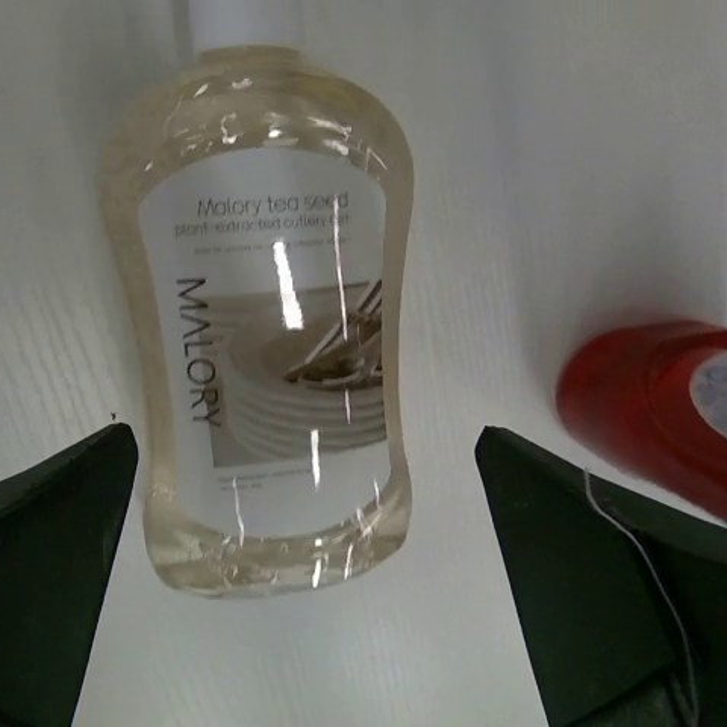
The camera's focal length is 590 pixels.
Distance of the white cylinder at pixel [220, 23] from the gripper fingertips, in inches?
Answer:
About 4.5 inches
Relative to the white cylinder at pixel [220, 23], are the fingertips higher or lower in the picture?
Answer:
Lower
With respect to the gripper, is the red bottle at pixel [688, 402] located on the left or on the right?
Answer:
Right
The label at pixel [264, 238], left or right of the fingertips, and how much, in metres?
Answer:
Left by 0.013 metres
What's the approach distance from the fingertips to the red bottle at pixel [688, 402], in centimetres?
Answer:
About 3.4 centimetres
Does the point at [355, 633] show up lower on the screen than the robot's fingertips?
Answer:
Yes
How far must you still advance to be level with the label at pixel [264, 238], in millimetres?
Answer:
About 46 millimetres
